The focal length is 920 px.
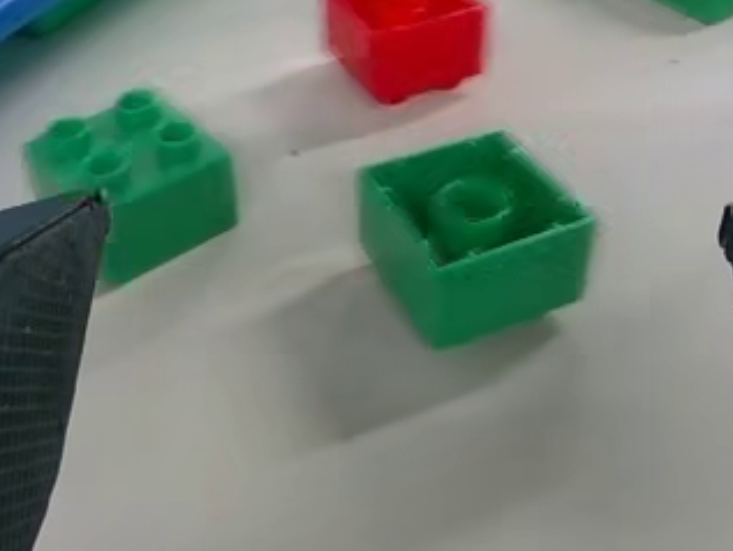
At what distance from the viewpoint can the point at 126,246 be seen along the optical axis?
0.561ft

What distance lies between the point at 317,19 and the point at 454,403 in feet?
0.473

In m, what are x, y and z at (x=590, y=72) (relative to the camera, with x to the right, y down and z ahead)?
(0.057, -0.052, 0.230)

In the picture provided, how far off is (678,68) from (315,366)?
0.437 feet

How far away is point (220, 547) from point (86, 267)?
0.182ft

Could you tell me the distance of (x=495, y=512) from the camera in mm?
135

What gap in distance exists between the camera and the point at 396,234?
154 mm

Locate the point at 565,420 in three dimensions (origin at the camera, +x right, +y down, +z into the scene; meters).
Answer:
(0.031, 0.023, 0.148)

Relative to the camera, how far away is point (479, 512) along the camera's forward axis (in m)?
0.135

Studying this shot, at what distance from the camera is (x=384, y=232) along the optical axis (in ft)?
0.524

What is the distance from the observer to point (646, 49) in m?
0.238

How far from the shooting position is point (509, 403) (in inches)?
5.94

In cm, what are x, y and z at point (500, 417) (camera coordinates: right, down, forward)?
(2.1, 2.2, 14.9)

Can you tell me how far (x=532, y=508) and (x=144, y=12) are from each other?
191mm

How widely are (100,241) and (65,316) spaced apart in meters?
0.012

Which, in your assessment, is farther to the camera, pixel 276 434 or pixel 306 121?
pixel 306 121

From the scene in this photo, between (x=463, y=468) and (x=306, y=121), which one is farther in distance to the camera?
(x=306, y=121)

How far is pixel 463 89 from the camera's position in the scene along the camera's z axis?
22.6 centimetres

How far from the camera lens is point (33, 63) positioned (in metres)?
0.240

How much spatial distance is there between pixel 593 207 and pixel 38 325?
0.435 feet

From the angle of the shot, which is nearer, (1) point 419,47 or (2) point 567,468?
(2) point 567,468
